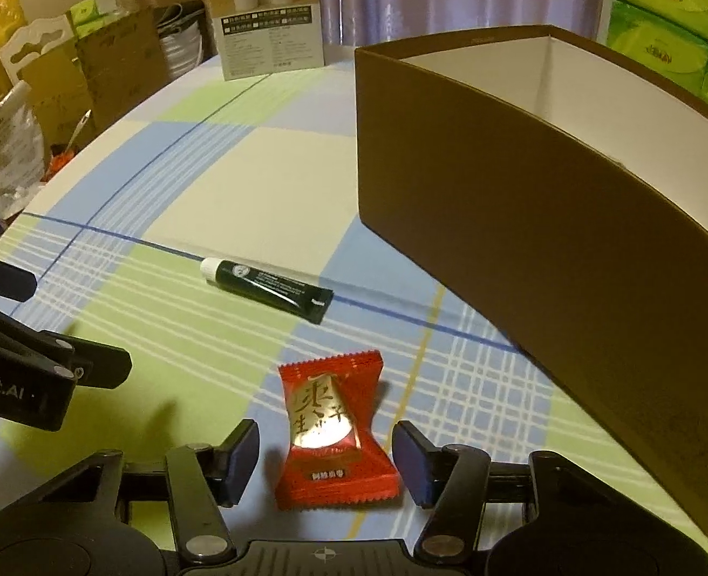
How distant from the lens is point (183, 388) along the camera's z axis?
7.35 inches

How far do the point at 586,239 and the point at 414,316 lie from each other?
0.104 metres

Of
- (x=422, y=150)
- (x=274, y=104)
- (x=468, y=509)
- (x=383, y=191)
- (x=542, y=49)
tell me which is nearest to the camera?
(x=468, y=509)

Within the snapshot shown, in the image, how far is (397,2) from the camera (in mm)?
1047

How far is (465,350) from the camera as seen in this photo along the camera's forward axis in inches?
7.96

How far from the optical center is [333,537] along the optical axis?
141 mm

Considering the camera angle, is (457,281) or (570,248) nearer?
(570,248)

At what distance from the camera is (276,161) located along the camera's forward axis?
0.314 metres

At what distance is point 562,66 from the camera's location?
0.291 meters

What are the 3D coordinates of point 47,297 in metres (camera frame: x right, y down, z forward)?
(-0.219, 0.001, 0.228)

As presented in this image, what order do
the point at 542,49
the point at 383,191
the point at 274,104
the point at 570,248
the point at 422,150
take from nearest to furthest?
the point at 570,248
the point at 422,150
the point at 383,191
the point at 542,49
the point at 274,104

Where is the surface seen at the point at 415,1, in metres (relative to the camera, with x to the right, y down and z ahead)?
(0.212, -0.920, 1.041)

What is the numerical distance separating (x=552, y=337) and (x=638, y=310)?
53 mm

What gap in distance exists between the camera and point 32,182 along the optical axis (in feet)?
2.438

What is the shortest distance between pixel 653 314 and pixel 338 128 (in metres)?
0.300

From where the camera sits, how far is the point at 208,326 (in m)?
0.212

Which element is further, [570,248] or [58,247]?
[58,247]

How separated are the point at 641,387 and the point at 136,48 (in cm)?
128.2

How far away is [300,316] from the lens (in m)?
0.217

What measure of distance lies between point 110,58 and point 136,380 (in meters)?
1.052

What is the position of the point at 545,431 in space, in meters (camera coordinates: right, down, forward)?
(0.094, 0.067, 0.171)

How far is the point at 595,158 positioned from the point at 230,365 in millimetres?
188

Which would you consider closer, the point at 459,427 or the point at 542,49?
the point at 459,427
